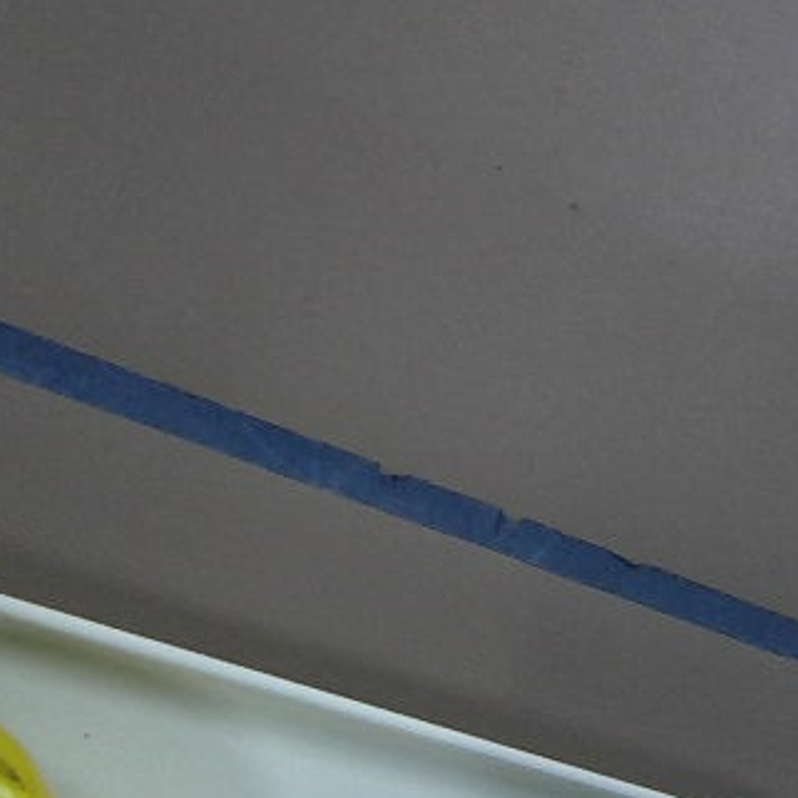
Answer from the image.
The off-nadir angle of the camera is 18 degrees.
